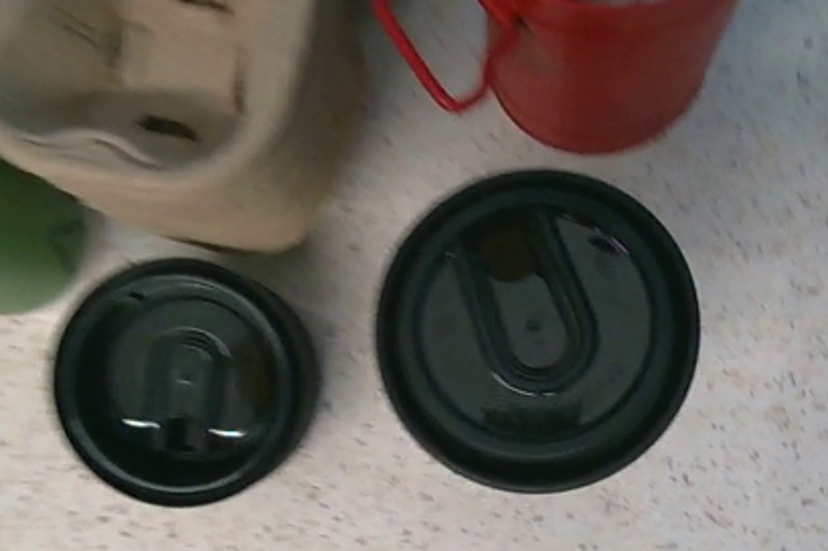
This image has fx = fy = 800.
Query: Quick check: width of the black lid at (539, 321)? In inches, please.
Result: 3.3
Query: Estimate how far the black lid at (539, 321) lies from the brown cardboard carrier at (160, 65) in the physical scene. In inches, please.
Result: 7.0
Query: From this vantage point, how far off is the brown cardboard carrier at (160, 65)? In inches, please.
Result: 11.1
